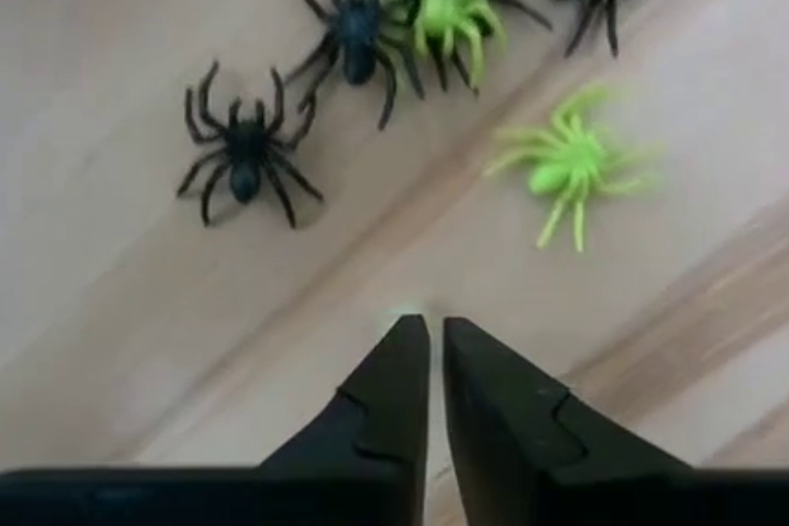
<question>Going by the picture, should the black spider at (251, 155) be shifted right or left to make it less off-centre?</question>
<answer>right</answer>
<question>In a top-bottom mirrored copy of this photo, which side shows the green spider at (574, 159), left or right?</question>
<answer>right</answer>
<question>To bring the black spider at (251, 155) horizontally closer to the green spider at (574, 159), is moving it rightward in the image the wrong way?</question>
<answer>no</answer>
